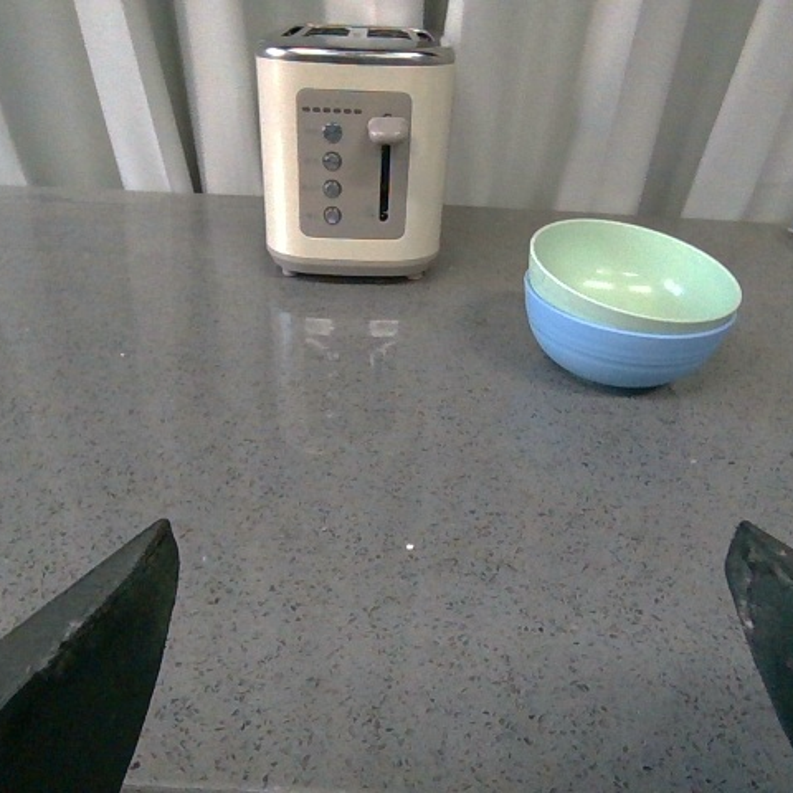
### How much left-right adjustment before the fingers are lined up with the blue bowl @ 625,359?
Right: 13.6 cm

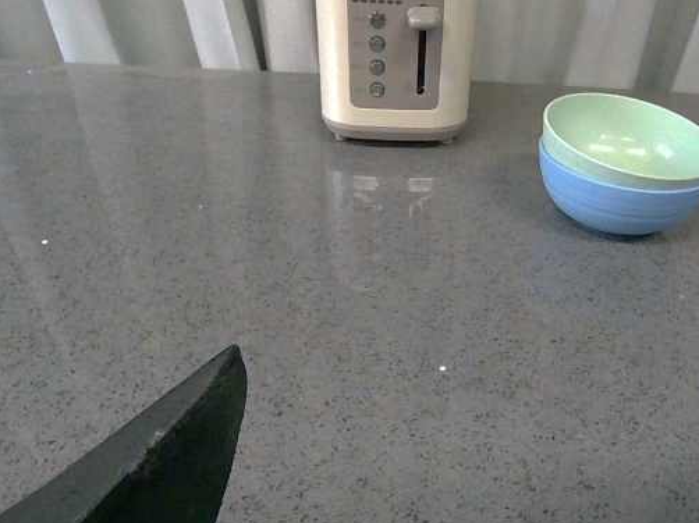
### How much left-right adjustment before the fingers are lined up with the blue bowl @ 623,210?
Right: 13.6 cm

